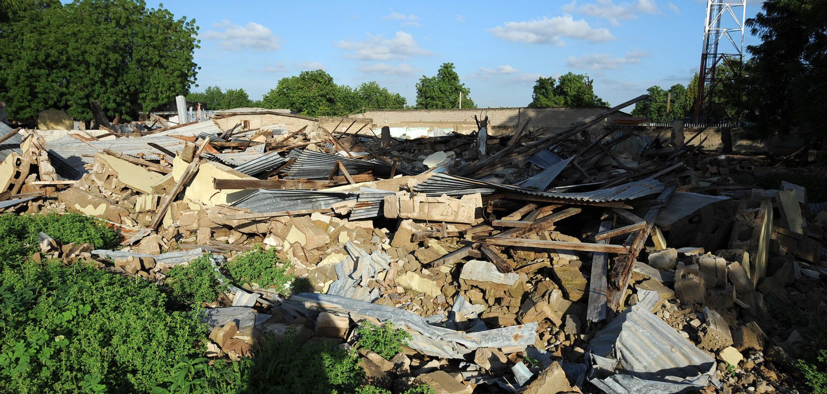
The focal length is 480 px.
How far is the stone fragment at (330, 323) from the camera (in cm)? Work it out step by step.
Opposite edges: (315, 325), (350, 325)
Real size: about 33.3 cm
Size in the image = 350 - 315 = 35 px
Depth = focal length * real size / size in the image = 480 * 33.3 / 35 = 456.7 cm
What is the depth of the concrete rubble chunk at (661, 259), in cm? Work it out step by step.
Opposite edges: (647, 258), (677, 258)
Real size: about 33.9 cm
Size in the image = 677 - 647 = 30 px
Depth = focal length * real size / size in the image = 480 * 33.9 / 30 = 542.4 cm
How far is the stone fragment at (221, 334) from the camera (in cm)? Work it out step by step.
Opposite edges: (213, 341), (235, 322)
Real size: about 26.8 cm
Size in the image = sqrt((235 - 213)^2 + (341 - 322)^2) = 29 px
Depth = focal length * real size / size in the image = 480 * 26.8 / 29 = 443.6 cm
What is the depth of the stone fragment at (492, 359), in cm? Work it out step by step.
Opposite edges: (473, 359), (507, 359)
Real size: about 30.3 cm
Size in the image = 507 - 473 = 34 px
Depth = focal length * real size / size in the image = 480 * 30.3 / 34 = 427.8 cm
